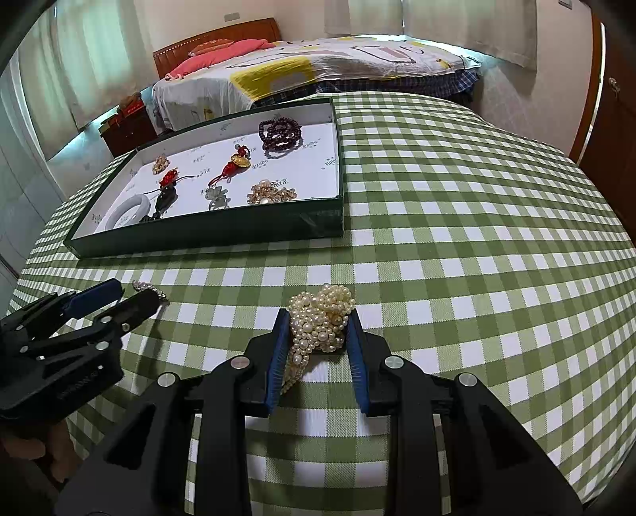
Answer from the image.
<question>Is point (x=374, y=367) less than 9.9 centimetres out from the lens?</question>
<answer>yes</answer>
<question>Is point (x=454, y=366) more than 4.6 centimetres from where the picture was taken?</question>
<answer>yes</answer>
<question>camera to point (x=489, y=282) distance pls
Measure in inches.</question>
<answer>around 5.1 inches</answer>
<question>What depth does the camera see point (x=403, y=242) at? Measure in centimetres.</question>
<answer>around 15.8 centimetres</answer>
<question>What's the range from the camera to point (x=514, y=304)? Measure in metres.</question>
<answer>around 0.118 metres</answer>
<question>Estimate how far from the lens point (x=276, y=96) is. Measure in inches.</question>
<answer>around 19.5 inches</answer>
